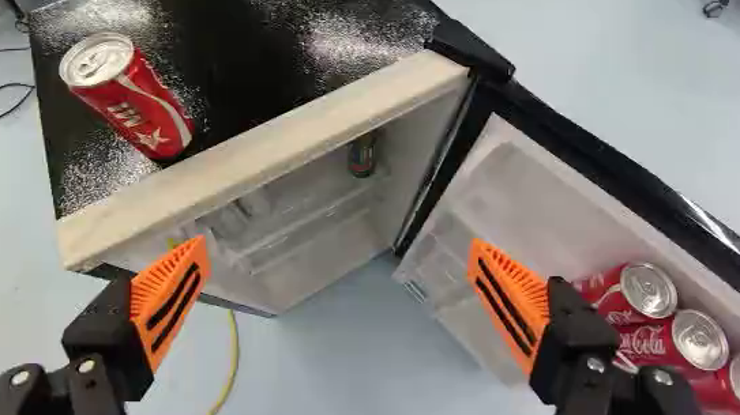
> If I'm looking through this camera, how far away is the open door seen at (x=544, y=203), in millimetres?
Roughly 383 millimetres
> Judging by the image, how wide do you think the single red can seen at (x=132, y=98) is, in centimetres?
Roughly 5.8 centimetres
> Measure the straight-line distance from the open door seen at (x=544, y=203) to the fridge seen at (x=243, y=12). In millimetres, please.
Roughly 438 millimetres
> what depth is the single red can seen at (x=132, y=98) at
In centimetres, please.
Roughly 27.0 centimetres
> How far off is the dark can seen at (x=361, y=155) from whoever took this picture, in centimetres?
Roughly 65.6 centimetres
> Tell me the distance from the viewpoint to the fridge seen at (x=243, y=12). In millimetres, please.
Roughly 415 millimetres
